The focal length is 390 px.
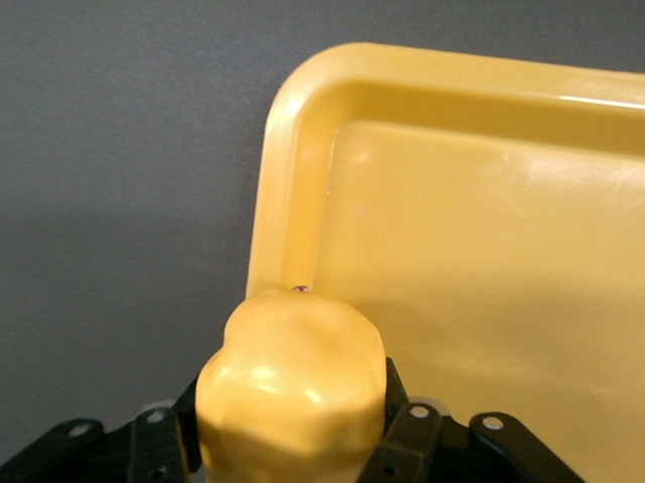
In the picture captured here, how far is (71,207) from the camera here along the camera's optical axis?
202 millimetres

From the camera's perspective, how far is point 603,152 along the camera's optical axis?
173mm

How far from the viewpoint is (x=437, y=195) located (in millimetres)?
181

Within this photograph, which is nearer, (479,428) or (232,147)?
(479,428)

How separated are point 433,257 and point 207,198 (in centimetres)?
11.4

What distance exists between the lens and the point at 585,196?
0.175m

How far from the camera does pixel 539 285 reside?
0.595ft

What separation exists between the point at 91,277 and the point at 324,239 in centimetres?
12.7

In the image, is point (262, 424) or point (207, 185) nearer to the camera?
point (262, 424)

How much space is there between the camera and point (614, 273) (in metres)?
0.177

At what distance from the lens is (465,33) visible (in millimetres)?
174

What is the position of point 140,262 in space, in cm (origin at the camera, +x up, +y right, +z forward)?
(-0.8, -9.6, 20.2)

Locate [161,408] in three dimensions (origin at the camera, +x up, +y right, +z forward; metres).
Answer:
(-0.049, -0.050, 0.118)

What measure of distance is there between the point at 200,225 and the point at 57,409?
0.136 m

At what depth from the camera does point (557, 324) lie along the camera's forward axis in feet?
0.599

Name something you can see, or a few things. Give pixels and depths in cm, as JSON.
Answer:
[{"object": "yellow-tan potato", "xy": [293, 386], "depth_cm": 11.7}]

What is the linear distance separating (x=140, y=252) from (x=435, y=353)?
0.158m
